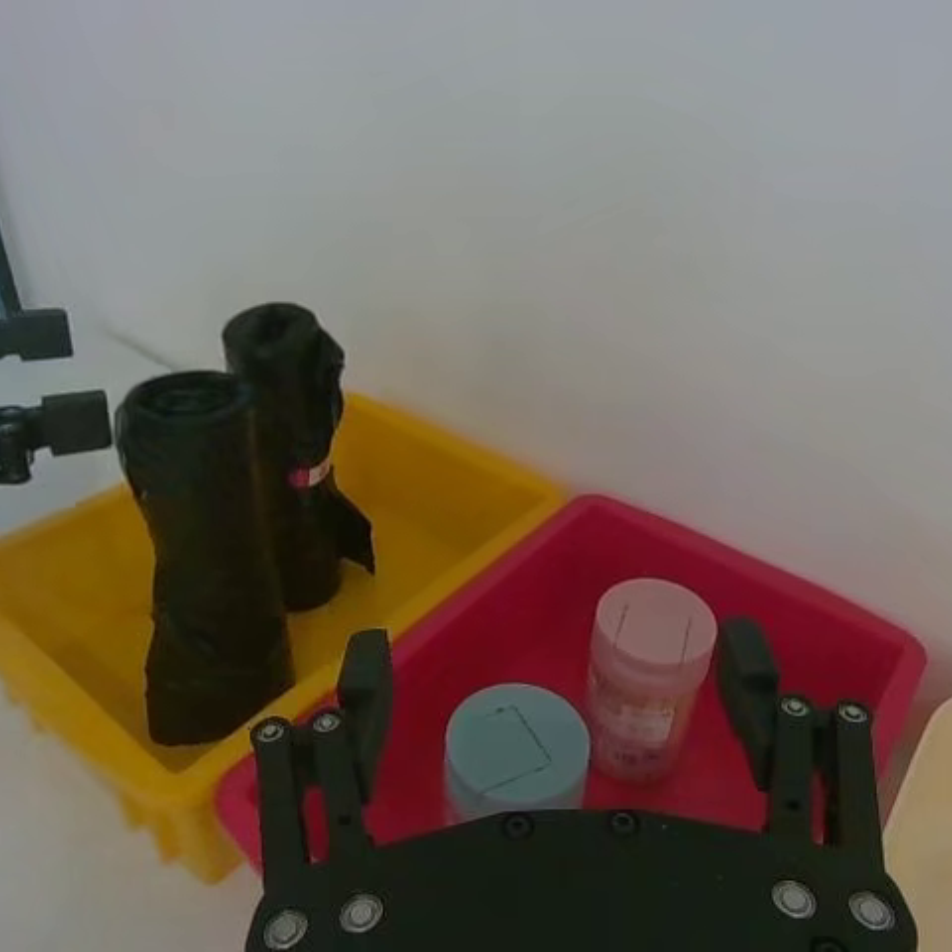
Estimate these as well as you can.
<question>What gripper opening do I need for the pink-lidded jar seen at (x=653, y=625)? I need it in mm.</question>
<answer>44</answer>
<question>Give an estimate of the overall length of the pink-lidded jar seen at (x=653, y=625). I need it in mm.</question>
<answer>89</answer>
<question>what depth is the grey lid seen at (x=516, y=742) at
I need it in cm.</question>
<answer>26.2</answer>
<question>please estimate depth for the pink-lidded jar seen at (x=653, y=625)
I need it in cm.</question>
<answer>31.6</answer>
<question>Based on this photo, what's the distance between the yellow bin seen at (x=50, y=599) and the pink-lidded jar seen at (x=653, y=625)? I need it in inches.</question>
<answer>11.3</answer>
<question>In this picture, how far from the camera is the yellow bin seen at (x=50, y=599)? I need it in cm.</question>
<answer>37.5</answer>
